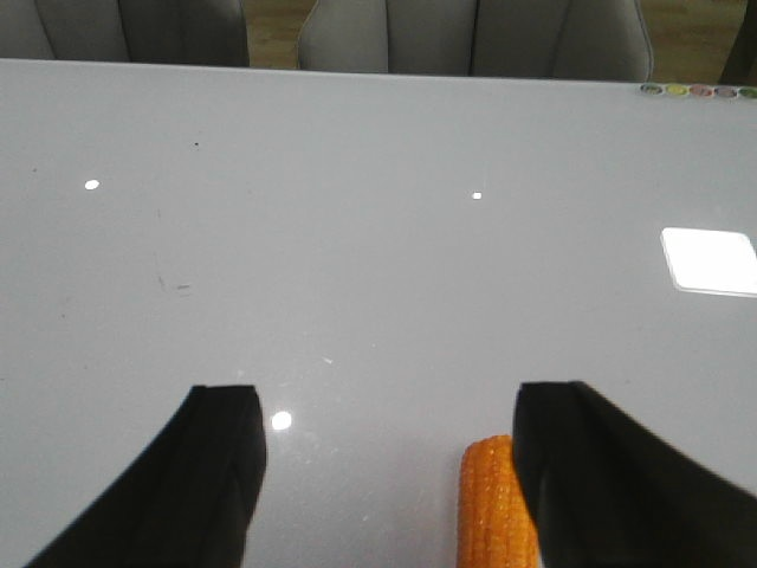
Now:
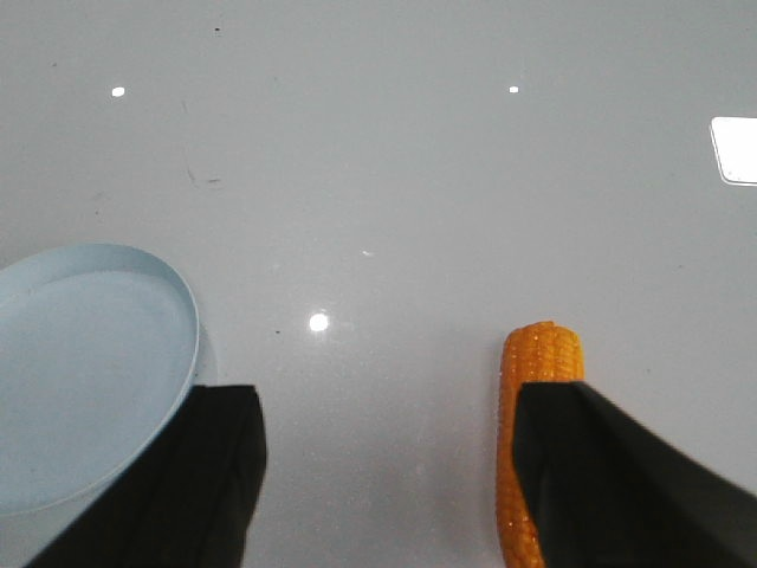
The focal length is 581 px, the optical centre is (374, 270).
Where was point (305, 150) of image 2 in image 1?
[275, 256]
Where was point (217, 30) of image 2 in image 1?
[196, 144]
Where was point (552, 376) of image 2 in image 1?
[508, 492]
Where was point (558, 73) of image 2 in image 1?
[517, 185]
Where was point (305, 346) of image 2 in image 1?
hidden
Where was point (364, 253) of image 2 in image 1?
[329, 359]
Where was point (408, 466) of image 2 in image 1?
out of view
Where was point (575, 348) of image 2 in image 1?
hidden
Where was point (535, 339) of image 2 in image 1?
[491, 453]
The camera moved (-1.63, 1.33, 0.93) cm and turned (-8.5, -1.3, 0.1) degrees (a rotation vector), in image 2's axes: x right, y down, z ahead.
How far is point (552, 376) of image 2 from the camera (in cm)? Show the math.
Match in image 1: (508, 492)
Lens distortion: small
Without the rotation = (508, 492) rotated by (8.5, 1.3, -0.1) degrees = (516, 399)
Parallax in x = 516 - 552 = -36 px
Pixels from centre = 516 - 374 = 142 px
Depth = (focal length * move right - pixels from centre * move ahead) / parallax = (581 * (-1.63) - 142 * 0.93) / (-36) = (-947.03 - 132.06) / (-36) = -1079.09 / (-36) = 30.0 cm
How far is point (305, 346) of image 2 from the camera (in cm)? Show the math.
Match in image 1: hidden, so can't triangulate
Depth by eye ≈ 37.5 cm
